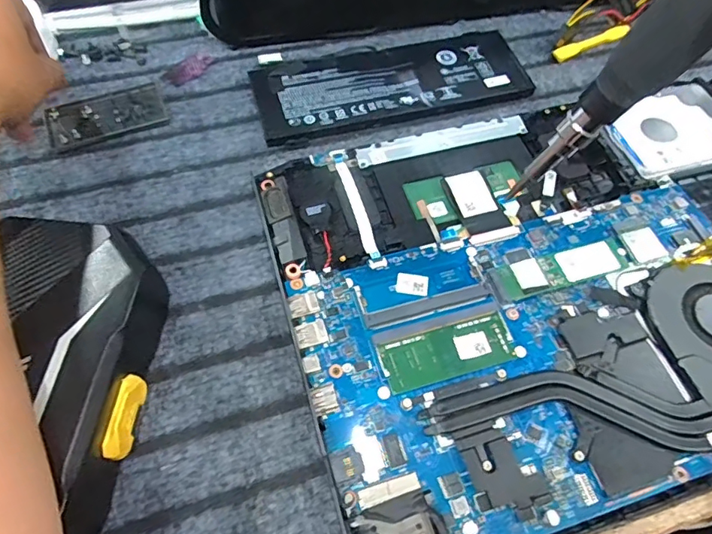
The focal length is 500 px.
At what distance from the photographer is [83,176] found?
0.34 metres

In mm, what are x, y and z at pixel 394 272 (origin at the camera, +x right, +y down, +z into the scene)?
(22, 3, 288)

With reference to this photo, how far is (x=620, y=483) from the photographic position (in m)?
0.23

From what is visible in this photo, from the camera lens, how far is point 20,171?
0.34 metres

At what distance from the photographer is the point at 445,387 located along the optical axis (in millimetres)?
251

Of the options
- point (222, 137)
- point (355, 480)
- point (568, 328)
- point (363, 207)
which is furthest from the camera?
point (222, 137)

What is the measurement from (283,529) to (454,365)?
0.374ft

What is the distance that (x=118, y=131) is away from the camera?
355mm

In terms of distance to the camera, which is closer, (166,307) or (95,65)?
(166,307)

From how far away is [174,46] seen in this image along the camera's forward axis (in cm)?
40.3

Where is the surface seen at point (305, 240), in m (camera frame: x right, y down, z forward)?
(-0.030, -0.016, 0.300)

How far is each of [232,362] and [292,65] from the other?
23.4 centimetres

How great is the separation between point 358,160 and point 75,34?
9.87 inches

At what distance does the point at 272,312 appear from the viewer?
11.41 inches

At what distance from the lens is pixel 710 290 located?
0.923 ft

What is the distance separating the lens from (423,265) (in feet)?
0.96

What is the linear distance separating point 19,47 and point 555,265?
312 millimetres

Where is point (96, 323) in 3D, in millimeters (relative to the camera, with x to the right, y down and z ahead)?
(-123, 27, 239)

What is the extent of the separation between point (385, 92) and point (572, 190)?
5.99 inches

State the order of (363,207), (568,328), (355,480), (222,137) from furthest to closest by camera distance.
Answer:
1. (222,137)
2. (363,207)
3. (568,328)
4. (355,480)

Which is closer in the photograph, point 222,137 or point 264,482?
point 264,482

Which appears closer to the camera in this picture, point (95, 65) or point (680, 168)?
point (680, 168)

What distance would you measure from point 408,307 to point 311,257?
0.213 feet
